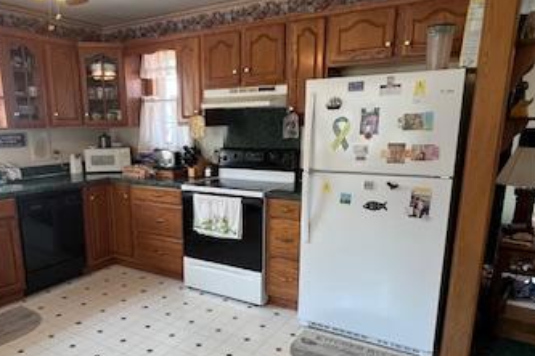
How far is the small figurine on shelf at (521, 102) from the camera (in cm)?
247.1
